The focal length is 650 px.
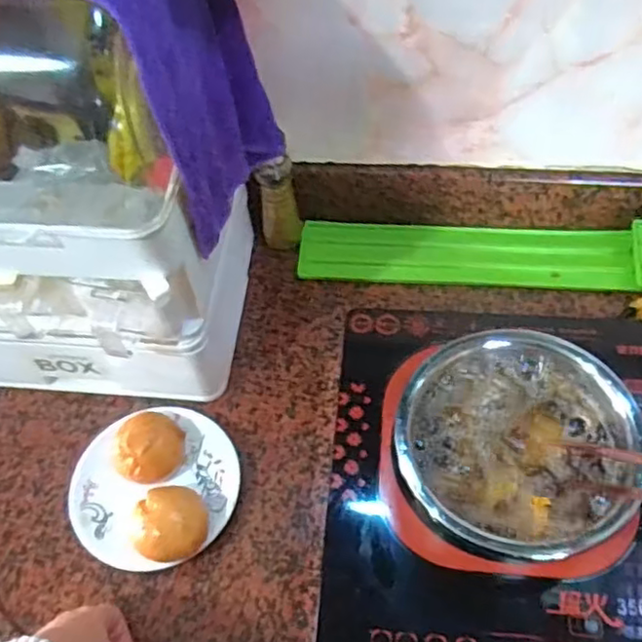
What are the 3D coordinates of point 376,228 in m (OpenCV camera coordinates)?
(0.065, -0.107, 0.765)

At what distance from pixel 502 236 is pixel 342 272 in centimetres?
19.0

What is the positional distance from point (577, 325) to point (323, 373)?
0.27m

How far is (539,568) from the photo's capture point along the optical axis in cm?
53.9

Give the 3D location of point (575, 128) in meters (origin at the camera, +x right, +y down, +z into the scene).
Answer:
(0.260, -0.196, 0.678)

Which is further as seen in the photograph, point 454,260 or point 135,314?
point 454,260

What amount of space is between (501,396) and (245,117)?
13.29 inches

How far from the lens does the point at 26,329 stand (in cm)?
55.6

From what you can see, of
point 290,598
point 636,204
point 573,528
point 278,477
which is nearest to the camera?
point 573,528

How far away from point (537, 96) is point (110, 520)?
576 mm

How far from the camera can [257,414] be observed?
65.3 centimetres

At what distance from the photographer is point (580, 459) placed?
53.2 centimetres

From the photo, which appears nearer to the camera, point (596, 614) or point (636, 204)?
point (596, 614)

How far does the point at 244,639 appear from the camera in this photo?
53.4cm

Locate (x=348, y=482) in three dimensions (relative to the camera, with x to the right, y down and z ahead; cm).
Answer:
(2.5, 14.9, 58.5)

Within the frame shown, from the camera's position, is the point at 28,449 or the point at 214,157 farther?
the point at 28,449

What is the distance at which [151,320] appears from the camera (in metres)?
0.57

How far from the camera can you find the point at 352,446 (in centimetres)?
60.3

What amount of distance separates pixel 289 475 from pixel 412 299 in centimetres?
24.7

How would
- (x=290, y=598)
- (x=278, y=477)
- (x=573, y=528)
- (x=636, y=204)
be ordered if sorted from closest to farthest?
(x=573, y=528)
(x=290, y=598)
(x=278, y=477)
(x=636, y=204)

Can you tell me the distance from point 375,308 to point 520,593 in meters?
0.33

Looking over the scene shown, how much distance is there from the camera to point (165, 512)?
540mm

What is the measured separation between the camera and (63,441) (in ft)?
2.12
